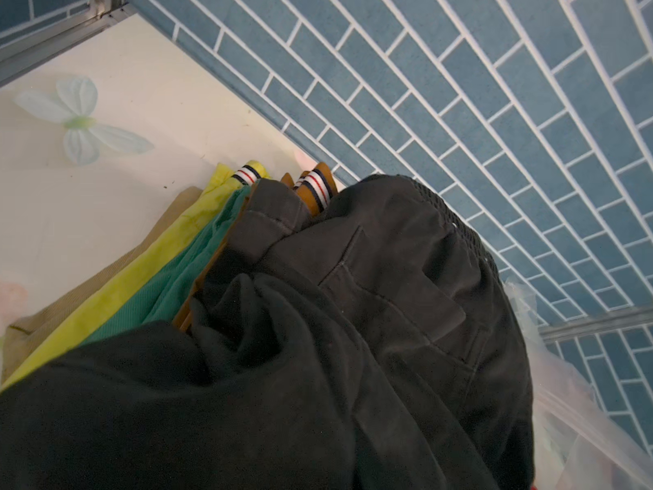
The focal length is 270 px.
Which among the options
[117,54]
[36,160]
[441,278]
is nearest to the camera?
[441,278]

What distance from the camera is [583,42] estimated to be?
1.331 feet

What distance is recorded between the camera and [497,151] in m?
0.513

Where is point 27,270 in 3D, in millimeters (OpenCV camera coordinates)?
(-236, 18, 189)

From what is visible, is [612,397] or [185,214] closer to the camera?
[185,214]

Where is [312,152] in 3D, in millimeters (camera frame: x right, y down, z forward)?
(-31, -166, 545)

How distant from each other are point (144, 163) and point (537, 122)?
56.3cm

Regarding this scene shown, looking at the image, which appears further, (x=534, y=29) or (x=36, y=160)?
(x=534, y=29)

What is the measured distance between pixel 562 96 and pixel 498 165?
0.112 m

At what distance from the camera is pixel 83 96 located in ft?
0.934

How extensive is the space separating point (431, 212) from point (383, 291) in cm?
8.2

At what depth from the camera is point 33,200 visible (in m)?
0.212

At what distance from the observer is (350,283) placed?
0.471 feet

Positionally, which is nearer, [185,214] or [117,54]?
[185,214]

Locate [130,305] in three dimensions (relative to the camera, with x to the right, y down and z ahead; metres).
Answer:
(-0.140, 0.040, 0.178)

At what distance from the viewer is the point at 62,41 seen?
302mm

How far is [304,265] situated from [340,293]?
0.079 feet

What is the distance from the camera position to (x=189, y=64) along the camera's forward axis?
0.408 m

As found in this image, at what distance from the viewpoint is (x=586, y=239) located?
2.046ft

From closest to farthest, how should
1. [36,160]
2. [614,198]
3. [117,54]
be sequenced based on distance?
[36,160] < [117,54] < [614,198]

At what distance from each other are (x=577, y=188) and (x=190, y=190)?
0.642 metres

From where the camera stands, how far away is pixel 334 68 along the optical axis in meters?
0.442

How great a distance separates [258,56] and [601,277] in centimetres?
83.5
